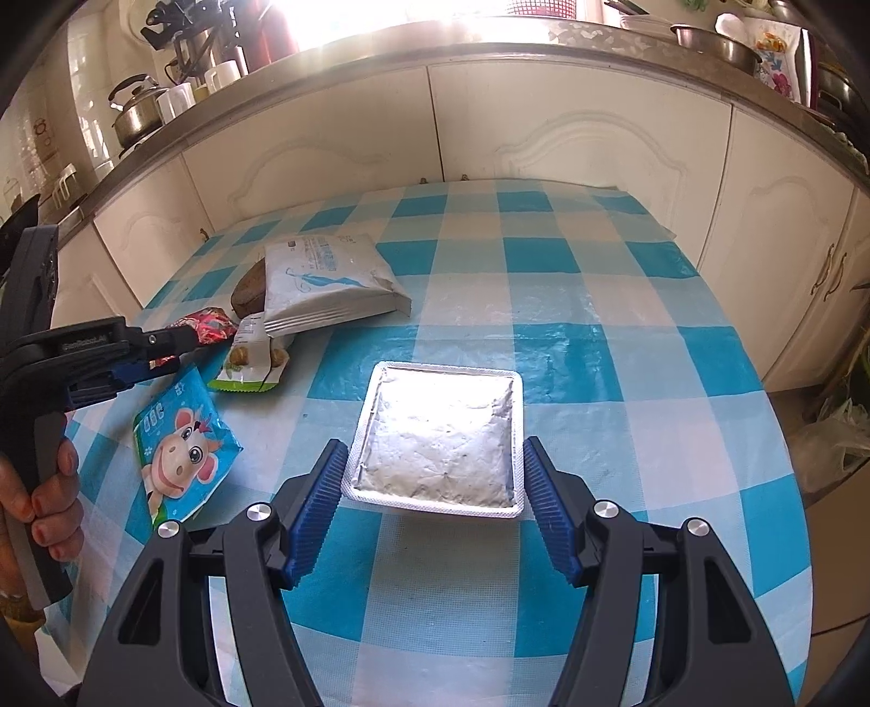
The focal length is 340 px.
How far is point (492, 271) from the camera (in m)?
0.23
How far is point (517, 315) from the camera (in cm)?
19.9
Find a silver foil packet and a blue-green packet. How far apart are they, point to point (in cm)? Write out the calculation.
Silver foil packet: at (439, 433), depth ~ 12.1 cm
Blue-green packet: at (185, 447), depth ~ 14.1 cm
Difference in the image plane ~ 14.0 cm
Depth difference = 14.1 - 12.1 = 2.0 cm
Total distance = sqrt(difference in the image plane**2 + depth difference**2) = sqrt(14.0**2 + 2.0**2) = 14.1 cm
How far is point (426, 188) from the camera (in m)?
0.37
